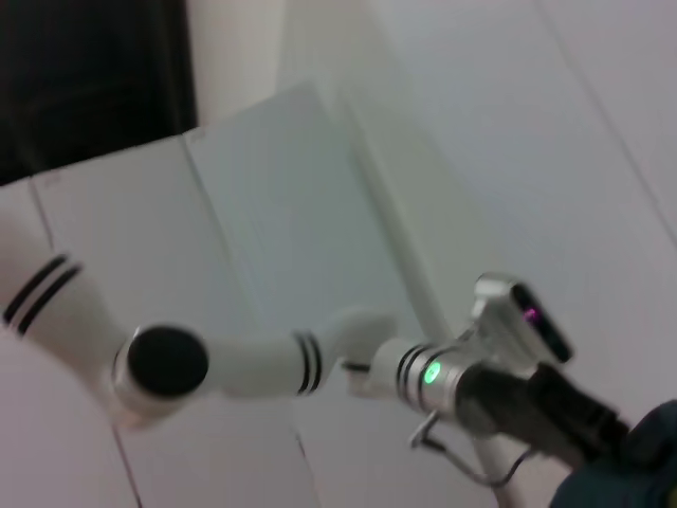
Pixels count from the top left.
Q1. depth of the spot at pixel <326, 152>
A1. 1592 mm

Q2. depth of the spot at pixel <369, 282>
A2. 1533 mm

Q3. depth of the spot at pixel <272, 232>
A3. 1567 mm

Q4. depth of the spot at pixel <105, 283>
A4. 1552 mm

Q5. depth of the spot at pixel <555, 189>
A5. 877 mm

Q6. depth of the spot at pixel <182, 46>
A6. 3136 mm

